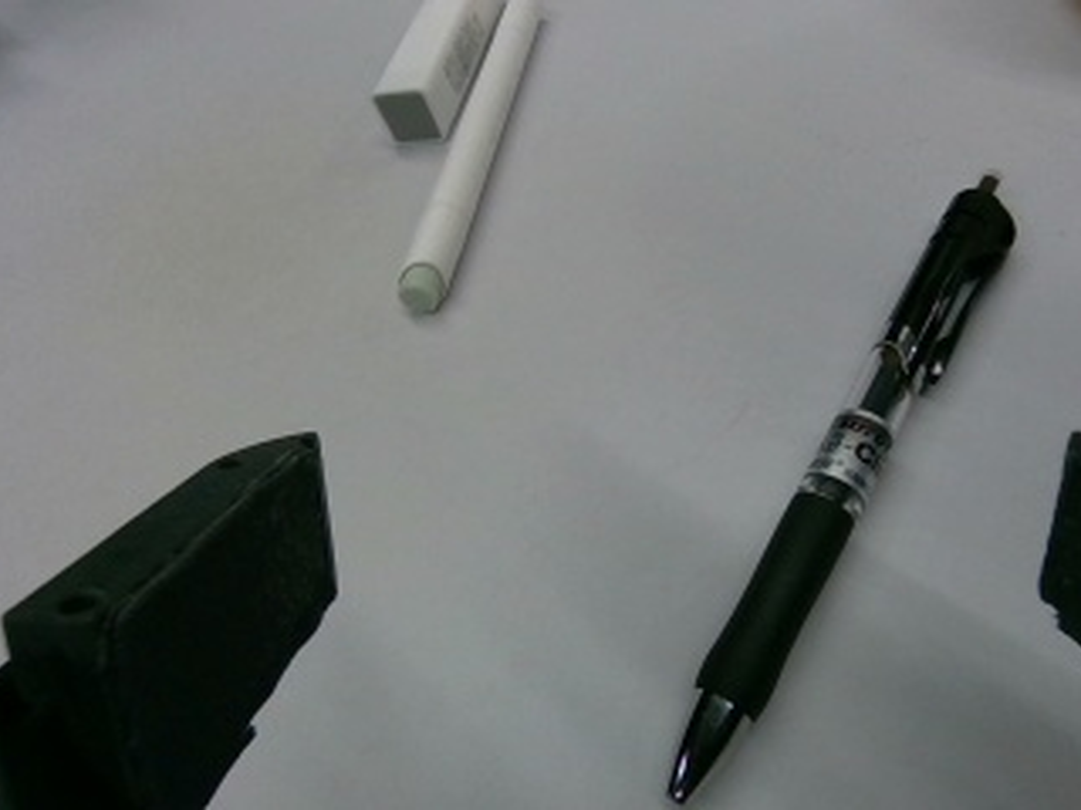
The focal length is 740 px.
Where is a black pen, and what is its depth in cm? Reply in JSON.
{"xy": [967, 244], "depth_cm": 15.7}
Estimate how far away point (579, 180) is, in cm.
20.9
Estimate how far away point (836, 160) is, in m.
0.19
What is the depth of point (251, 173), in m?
0.25
